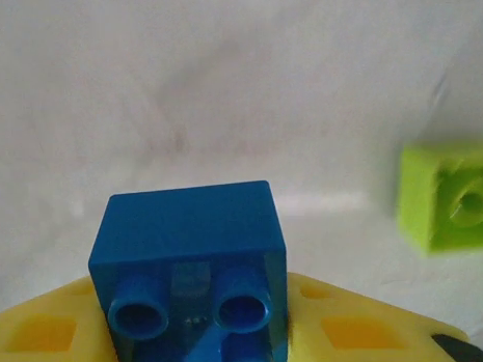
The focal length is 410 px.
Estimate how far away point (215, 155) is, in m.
0.143
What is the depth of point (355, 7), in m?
0.131
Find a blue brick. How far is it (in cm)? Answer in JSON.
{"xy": [187, 262], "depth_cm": 6.7}
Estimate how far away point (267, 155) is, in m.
0.143
